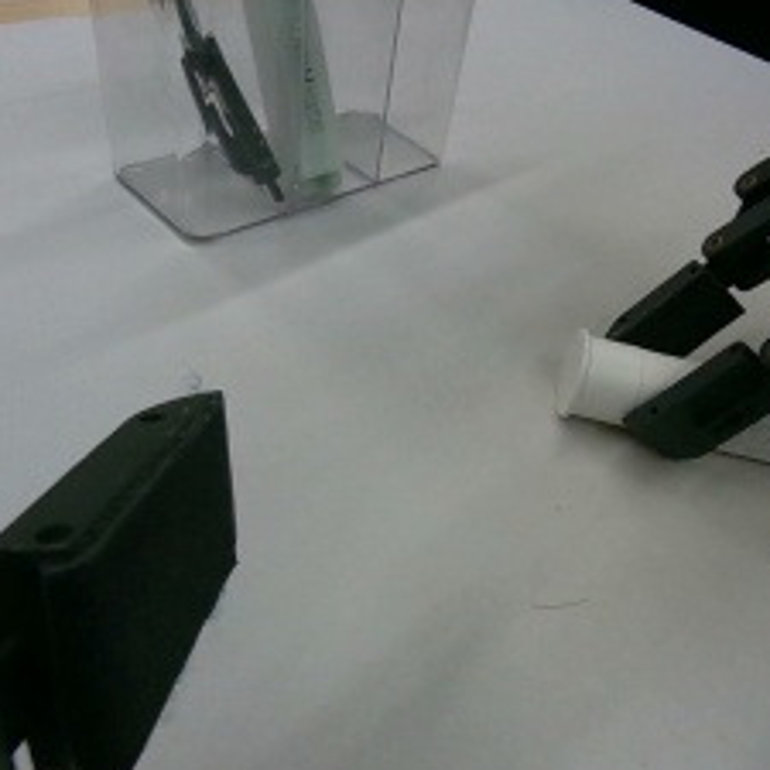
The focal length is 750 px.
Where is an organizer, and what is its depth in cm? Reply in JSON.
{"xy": [282, 70], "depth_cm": 23.8}
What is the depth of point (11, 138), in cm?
28.7
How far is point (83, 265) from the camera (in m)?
0.240
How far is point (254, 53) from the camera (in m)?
0.228
